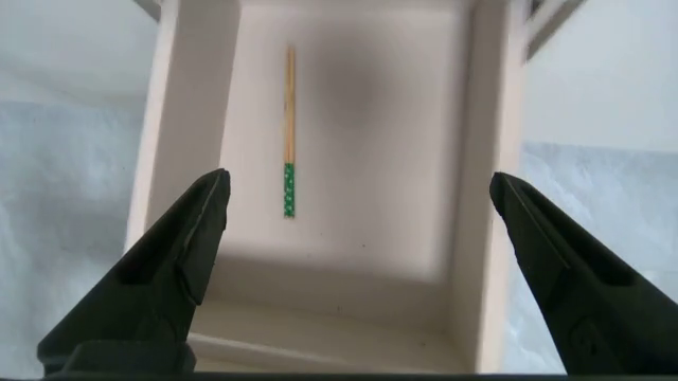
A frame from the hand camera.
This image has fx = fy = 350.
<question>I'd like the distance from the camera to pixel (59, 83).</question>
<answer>63.4 cm</answer>
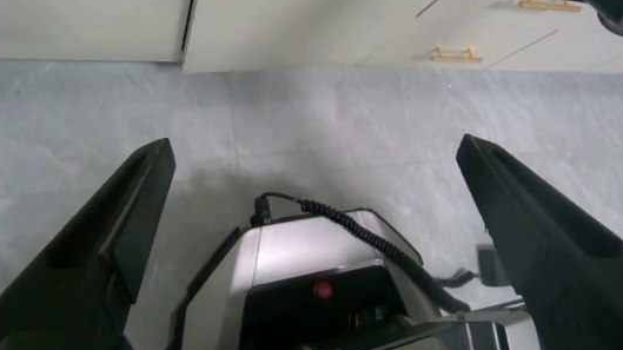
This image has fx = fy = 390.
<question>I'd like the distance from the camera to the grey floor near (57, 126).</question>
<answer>71.9 cm</answer>
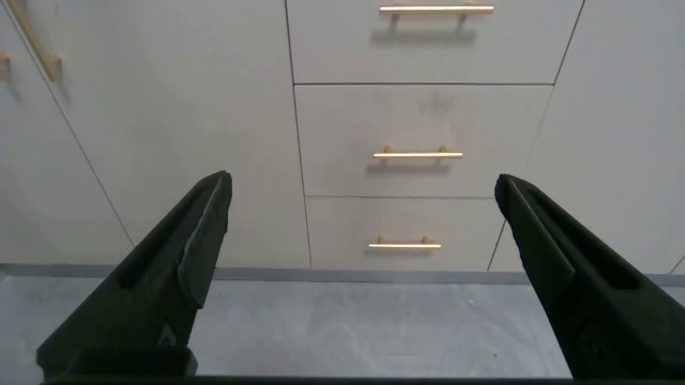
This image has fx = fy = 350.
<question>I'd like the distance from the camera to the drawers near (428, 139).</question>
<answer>61.9 cm</answer>
